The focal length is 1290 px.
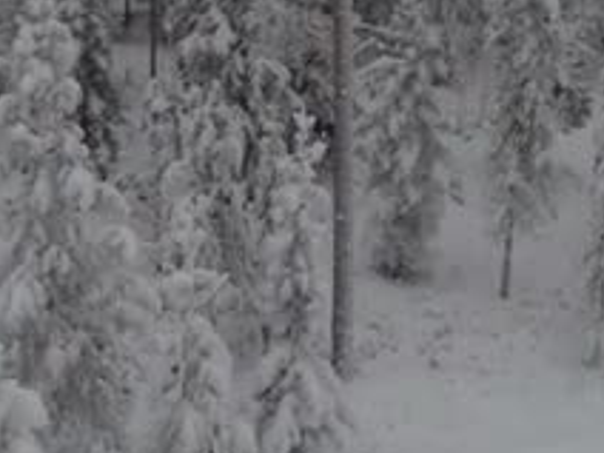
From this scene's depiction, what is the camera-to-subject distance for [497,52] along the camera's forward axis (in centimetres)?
3358

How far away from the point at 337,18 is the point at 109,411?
7.74 metres

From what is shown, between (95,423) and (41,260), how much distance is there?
10.7ft

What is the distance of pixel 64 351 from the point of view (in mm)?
20814

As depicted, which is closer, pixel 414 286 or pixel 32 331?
pixel 32 331

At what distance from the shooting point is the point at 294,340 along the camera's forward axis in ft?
74.0

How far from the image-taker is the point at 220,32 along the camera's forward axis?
1049 inches

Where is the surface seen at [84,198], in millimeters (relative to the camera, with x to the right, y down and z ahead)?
(-3385, -436, 19867)

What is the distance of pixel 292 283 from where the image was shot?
22000 mm

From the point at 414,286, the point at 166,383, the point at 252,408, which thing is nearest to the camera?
the point at 166,383

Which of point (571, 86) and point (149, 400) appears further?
point (571, 86)

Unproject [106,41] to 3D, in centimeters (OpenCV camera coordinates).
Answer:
(-537, -510, 3507)

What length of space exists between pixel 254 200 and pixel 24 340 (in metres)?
6.11

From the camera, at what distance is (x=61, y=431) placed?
21939mm

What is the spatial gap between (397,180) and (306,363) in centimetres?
1067

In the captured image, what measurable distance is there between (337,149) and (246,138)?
4.08 m

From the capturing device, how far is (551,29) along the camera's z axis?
104ft

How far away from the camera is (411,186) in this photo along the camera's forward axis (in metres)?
32.4

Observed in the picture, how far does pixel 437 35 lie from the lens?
31824 mm

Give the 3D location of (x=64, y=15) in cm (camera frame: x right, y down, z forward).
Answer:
(-607, -538, 3237)

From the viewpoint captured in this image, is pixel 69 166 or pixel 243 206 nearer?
pixel 69 166

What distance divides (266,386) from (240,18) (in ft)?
27.0

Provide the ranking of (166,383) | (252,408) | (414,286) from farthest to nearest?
(414,286) > (252,408) > (166,383)
